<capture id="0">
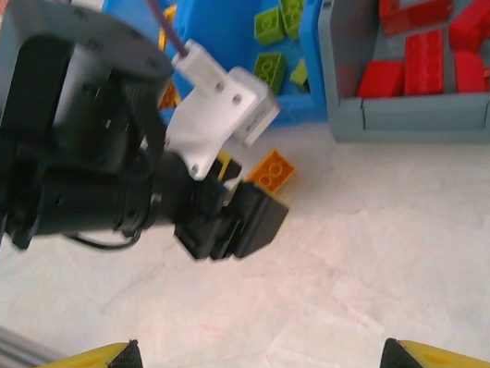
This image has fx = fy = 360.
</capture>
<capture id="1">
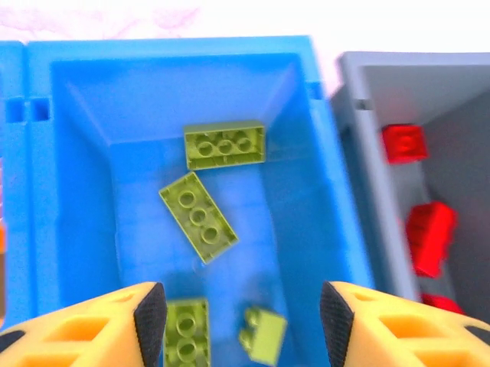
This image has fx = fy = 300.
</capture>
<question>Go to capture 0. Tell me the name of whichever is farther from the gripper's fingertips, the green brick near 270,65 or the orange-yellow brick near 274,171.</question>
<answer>the green brick</answer>
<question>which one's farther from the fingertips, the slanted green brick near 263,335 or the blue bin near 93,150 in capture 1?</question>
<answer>the blue bin</answer>
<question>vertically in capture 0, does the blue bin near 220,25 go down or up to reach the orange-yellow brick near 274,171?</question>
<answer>down</answer>
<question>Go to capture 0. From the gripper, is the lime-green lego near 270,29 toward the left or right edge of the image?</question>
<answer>right</answer>
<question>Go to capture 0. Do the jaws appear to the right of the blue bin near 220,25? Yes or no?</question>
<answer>yes</answer>
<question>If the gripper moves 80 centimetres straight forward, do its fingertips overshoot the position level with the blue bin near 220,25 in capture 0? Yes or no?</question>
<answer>yes</answer>
